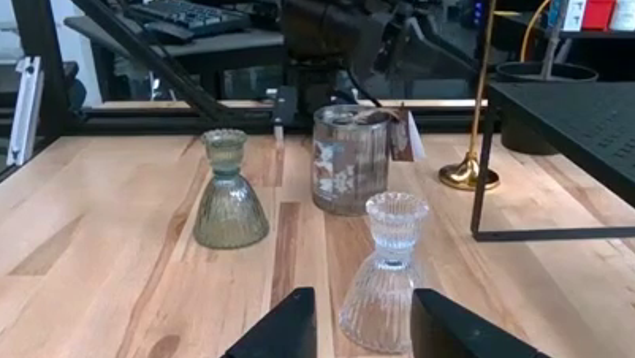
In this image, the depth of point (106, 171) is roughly 61.7 cm.
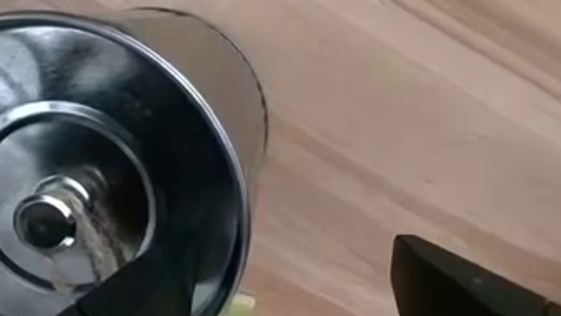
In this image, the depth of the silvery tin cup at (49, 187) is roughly 9.9 cm.
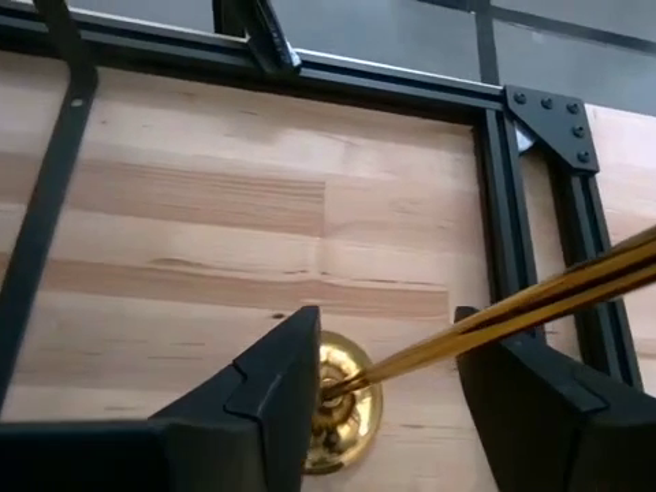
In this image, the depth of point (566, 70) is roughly 168.2 cm.
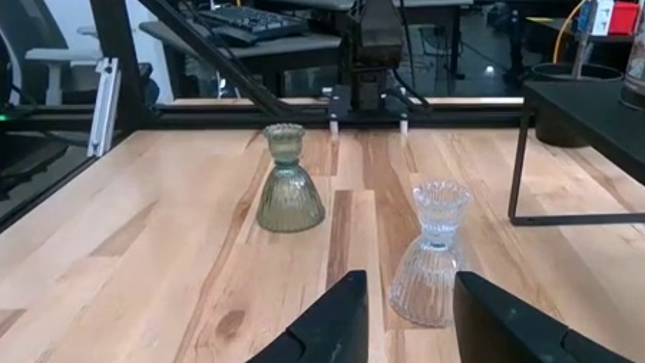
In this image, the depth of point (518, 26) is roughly 274.2 cm.
